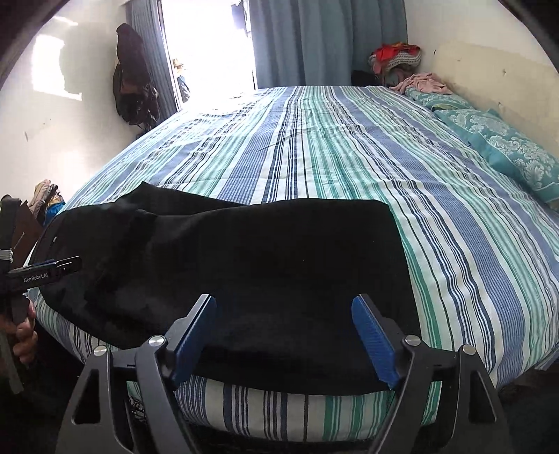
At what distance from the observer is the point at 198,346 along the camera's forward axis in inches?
3.19

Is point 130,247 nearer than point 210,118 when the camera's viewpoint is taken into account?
Yes

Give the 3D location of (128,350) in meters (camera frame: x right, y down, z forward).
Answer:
(-0.060, 0.043, 0.060)

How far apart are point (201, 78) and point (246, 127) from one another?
286.5 centimetres

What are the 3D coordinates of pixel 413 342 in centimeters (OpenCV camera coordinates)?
(5.0, 3.9, 6.4)

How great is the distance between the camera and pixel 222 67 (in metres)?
2.161

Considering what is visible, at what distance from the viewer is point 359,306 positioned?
9.9 cm

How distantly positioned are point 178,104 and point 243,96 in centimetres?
163.0

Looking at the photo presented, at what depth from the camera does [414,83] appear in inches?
35.31

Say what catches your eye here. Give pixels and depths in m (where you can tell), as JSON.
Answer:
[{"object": "cream headboard", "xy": [489, 73]}, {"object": "pants", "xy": [266, 265], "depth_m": 0.181}]

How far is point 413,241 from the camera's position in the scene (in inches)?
7.91

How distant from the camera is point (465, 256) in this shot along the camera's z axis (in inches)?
6.85

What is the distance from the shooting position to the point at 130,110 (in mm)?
1572

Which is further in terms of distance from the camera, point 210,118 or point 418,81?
point 418,81

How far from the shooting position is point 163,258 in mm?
200

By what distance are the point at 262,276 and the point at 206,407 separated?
117mm

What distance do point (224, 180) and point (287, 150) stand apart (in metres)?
0.149

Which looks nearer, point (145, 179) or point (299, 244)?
point (299, 244)
